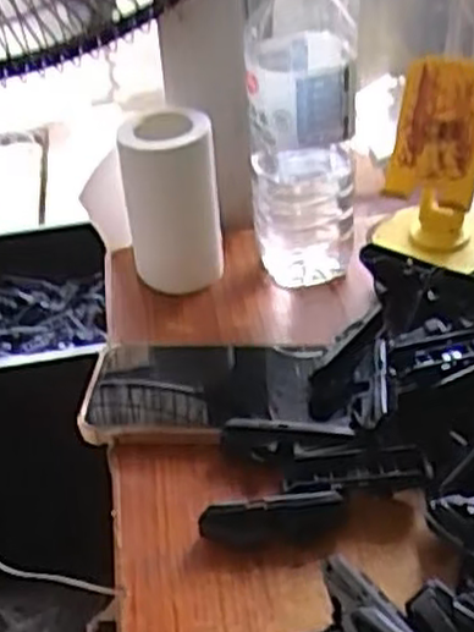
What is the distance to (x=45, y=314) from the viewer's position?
129.3cm

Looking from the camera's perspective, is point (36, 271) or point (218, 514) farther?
point (36, 271)

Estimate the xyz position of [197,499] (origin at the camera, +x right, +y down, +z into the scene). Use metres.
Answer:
(-0.021, 0.096, 0.468)

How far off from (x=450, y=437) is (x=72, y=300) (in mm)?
942

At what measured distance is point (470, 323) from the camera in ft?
1.69

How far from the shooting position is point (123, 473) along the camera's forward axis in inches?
19.40

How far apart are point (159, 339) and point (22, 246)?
2.630 ft

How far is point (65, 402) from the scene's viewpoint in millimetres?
972

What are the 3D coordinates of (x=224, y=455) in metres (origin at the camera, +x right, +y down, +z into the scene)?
(-0.007, 0.076, 0.485)

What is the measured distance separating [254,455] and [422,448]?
3.45 inches

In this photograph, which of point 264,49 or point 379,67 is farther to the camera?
point 379,67

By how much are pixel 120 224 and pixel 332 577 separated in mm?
355

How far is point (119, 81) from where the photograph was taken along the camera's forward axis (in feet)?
8.05

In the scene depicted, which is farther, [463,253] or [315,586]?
[463,253]

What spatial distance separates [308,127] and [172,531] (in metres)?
0.26

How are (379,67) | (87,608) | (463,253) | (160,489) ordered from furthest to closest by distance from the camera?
(87,608) → (379,67) → (463,253) → (160,489)

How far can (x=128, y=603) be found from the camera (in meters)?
0.42

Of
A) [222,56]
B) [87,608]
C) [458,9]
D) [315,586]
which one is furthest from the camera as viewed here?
[458,9]

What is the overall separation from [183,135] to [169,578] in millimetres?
283

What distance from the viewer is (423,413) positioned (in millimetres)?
471

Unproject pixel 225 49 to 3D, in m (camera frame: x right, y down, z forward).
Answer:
(-0.009, -0.199, 0.705)

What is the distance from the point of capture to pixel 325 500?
0.44 m

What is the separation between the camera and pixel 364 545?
0.44 m
